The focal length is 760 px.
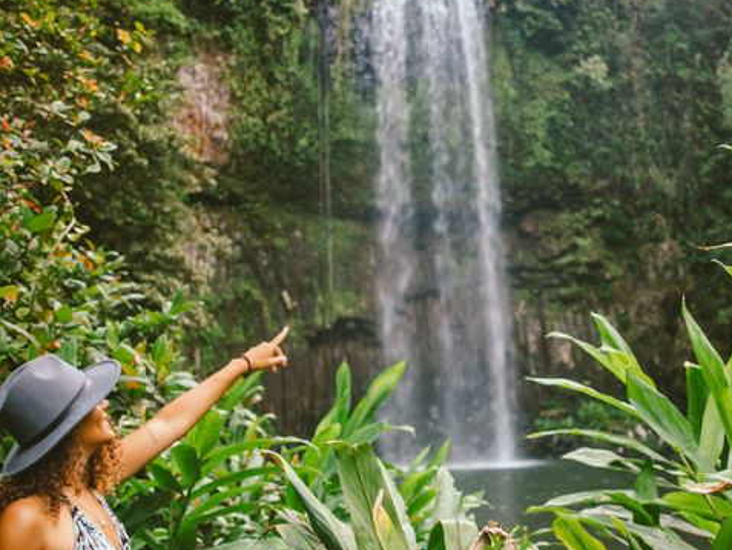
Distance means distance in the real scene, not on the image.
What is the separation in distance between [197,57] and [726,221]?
9.75 metres

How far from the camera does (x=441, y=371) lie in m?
13.8

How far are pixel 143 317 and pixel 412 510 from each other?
1.19 metres

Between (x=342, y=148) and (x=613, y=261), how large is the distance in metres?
5.57

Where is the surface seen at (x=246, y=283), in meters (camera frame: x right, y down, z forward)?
(-1.97, 0.17, 13.21)

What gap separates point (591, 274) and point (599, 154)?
238 centimetres

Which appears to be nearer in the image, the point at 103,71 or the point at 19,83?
the point at 19,83

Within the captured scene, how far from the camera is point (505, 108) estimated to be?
1443 cm

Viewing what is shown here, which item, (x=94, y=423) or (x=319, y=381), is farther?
(x=319, y=381)

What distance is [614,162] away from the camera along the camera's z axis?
14.6 m

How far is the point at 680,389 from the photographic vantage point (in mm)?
13721

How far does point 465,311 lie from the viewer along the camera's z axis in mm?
13956

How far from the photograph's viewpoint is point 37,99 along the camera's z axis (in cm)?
500

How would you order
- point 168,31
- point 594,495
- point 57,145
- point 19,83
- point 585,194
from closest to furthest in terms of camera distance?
1. point 594,495
2. point 57,145
3. point 19,83
4. point 168,31
5. point 585,194

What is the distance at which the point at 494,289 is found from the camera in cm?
1403

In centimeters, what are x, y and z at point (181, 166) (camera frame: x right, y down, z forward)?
(-221, -130, 985)

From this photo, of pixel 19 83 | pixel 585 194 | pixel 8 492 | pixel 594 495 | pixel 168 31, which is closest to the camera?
pixel 594 495

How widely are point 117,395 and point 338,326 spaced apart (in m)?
11.4

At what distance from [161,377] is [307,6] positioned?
12118mm

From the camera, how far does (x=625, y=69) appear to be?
1500cm

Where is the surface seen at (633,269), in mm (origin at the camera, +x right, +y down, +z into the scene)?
(5248, -114, 14347)

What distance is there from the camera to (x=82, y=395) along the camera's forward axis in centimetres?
152

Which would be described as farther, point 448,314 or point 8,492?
point 448,314
